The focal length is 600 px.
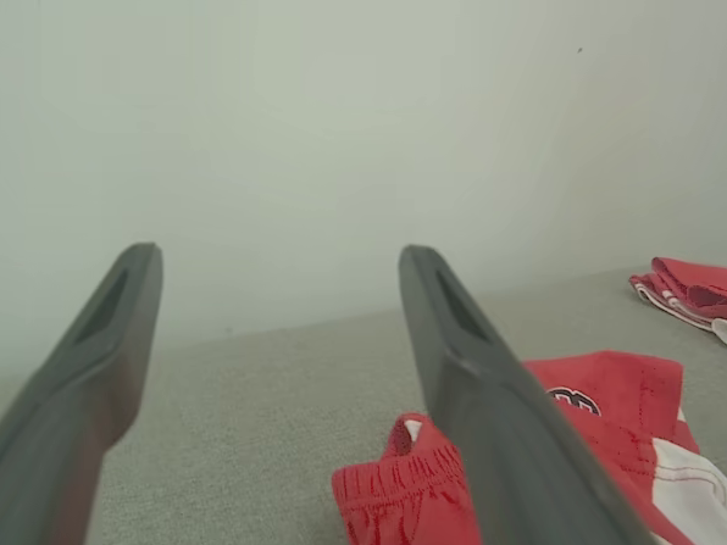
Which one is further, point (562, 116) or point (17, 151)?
point (562, 116)

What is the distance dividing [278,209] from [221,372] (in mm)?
248

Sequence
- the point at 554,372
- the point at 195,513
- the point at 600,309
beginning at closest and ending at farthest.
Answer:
the point at 195,513, the point at 554,372, the point at 600,309

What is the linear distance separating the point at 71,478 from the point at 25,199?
1.609ft

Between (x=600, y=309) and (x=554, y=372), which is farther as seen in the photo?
(x=600, y=309)

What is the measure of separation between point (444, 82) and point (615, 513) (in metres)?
0.610

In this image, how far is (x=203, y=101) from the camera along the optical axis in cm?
51.9

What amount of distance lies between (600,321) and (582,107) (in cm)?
32.8

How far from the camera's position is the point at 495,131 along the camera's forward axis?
69.0 cm

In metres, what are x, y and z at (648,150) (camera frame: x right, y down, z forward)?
(0.361, -0.158, 0.816)

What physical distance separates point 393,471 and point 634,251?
73.5 cm

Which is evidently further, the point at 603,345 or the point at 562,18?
the point at 562,18

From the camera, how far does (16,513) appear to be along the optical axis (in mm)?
58

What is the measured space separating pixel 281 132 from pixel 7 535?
539 mm

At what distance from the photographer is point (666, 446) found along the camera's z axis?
281 mm

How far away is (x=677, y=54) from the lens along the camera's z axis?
30.51 inches

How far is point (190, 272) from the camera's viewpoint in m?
0.577

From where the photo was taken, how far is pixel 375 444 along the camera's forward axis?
33.5 centimetres

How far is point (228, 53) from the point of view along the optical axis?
51.4 cm

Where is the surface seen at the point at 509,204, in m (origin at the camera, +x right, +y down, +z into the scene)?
(0.171, -0.082, 0.740)

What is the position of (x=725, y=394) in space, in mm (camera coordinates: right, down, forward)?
(236, 80, 432)

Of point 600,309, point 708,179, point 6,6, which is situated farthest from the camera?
point 708,179

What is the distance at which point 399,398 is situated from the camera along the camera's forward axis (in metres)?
0.380
